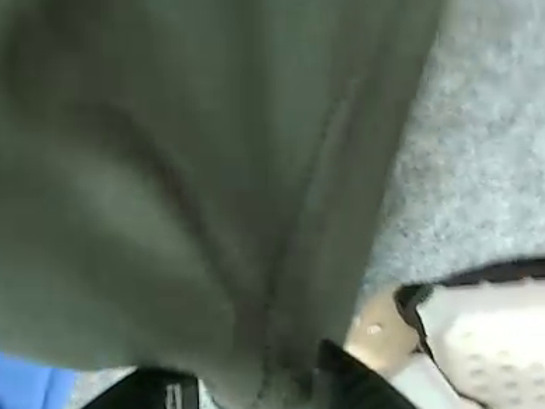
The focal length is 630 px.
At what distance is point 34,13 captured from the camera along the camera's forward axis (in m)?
0.110

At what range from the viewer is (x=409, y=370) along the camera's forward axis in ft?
0.546

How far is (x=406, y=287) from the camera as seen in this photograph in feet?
0.622

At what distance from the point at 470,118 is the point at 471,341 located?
0.212 ft

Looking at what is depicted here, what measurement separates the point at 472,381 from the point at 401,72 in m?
0.101

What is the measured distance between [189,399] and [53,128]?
0.188 feet

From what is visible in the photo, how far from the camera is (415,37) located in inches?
5.64

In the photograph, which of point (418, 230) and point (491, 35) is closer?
point (491, 35)

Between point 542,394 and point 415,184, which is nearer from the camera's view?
point 415,184

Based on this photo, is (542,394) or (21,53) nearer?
(21,53)

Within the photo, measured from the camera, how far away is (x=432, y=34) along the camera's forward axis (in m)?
0.146

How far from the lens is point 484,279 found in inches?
7.58

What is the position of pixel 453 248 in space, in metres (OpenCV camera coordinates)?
(0.052, 0.013, 0.186)

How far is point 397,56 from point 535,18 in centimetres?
3.8

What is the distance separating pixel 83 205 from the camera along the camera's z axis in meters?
0.121

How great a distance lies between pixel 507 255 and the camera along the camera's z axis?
0.635ft

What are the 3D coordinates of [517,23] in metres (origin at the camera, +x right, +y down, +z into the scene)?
(0.057, -0.042, 0.155)

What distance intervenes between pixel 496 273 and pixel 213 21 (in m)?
0.119

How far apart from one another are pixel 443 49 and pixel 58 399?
0.396 feet

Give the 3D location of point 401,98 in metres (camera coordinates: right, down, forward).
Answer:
(0.029, -0.024, 0.148)

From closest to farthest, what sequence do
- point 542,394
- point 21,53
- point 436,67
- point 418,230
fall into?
1. point 21,53
2. point 436,67
3. point 418,230
4. point 542,394

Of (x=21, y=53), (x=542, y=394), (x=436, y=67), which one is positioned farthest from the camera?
(x=542, y=394)

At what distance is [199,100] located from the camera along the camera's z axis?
0.129 meters
